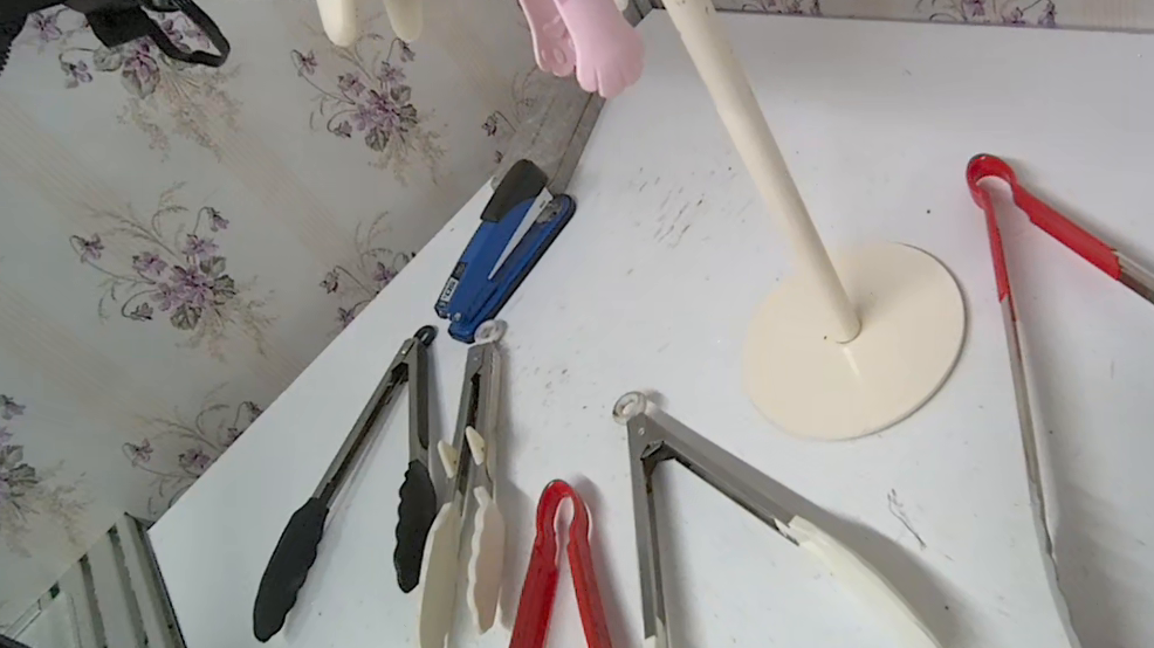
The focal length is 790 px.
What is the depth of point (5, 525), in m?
0.670
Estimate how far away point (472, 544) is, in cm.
49.7
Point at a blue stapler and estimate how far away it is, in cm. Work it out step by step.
Position in the image: (528, 212)
Edge pixels: (446, 317), (548, 181)
Apparent size = sqrt((548 - 446)^2 + (317 - 181)^2) = 170 px
Actual size: about 14.0 cm
Depth = focal length * actual size / apparent size = 790 * 14.0 / 170 = 65.1 cm
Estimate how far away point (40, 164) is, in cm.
63.1
